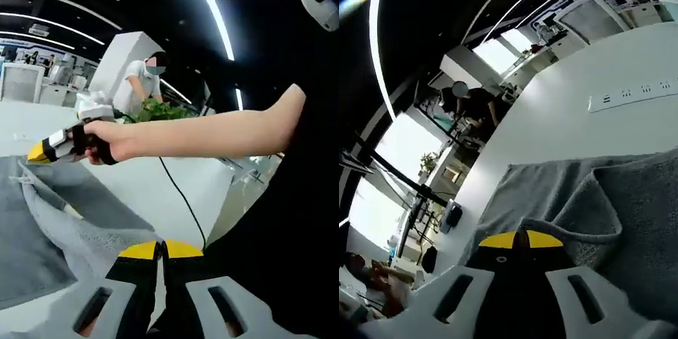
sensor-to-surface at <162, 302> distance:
165 mm
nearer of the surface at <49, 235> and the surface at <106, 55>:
the surface at <49, 235>
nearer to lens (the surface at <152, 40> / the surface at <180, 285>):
the surface at <180, 285>
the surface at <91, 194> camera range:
304 mm
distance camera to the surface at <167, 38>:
2600 mm
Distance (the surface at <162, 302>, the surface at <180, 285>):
178 mm
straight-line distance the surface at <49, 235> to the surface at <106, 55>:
4290 mm
